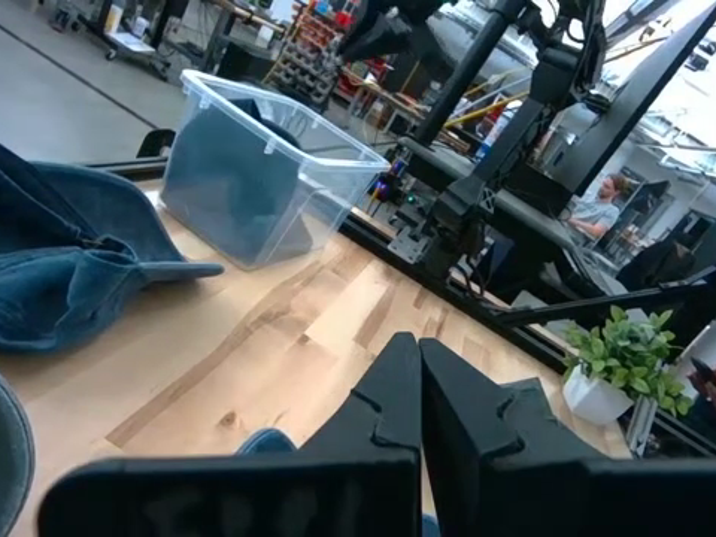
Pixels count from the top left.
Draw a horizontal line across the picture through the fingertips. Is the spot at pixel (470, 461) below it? yes
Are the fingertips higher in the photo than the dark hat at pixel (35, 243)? no
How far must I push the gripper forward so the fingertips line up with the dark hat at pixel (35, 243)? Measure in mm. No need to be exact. 262
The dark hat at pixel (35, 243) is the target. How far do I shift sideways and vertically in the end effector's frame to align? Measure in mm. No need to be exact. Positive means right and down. [-280, 51]
